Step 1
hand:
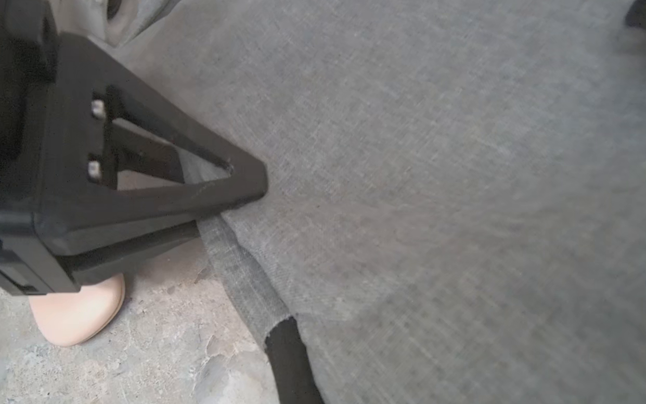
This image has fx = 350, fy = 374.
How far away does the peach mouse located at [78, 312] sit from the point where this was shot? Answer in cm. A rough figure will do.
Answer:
about 18 cm
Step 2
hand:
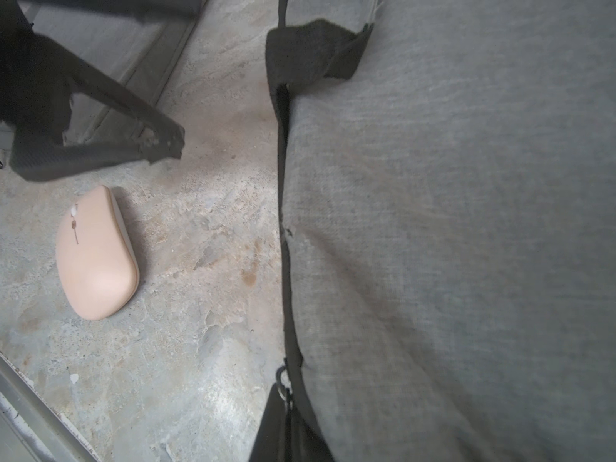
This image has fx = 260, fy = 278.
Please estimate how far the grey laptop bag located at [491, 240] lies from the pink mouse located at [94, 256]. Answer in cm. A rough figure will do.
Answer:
about 24 cm
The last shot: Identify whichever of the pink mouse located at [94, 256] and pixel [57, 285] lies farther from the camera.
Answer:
pixel [57, 285]
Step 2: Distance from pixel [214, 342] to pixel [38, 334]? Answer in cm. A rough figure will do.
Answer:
about 17 cm
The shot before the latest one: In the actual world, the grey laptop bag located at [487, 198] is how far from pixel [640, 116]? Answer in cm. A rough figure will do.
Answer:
about 5 cm
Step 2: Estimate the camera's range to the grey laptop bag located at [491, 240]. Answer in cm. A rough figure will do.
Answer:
about 11 cm
